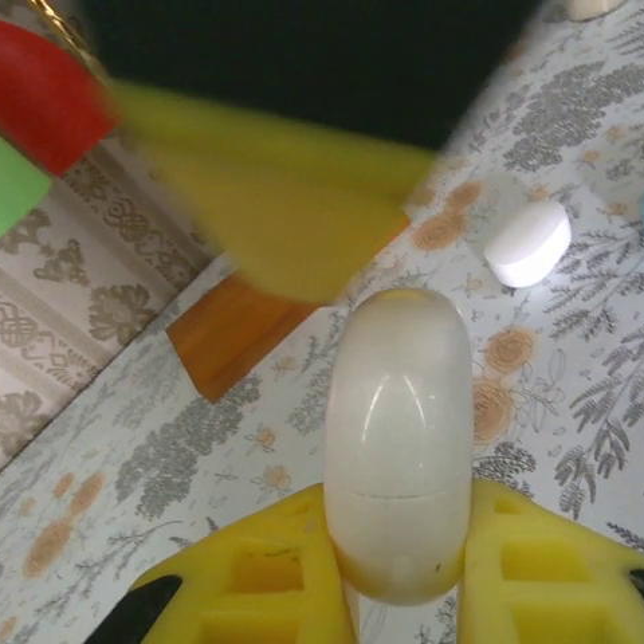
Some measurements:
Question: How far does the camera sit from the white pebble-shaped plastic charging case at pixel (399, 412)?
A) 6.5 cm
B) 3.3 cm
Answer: A

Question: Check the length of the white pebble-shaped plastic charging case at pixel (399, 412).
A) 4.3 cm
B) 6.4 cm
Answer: A

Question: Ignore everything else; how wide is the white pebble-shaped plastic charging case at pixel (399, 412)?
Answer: 1.9 cm.

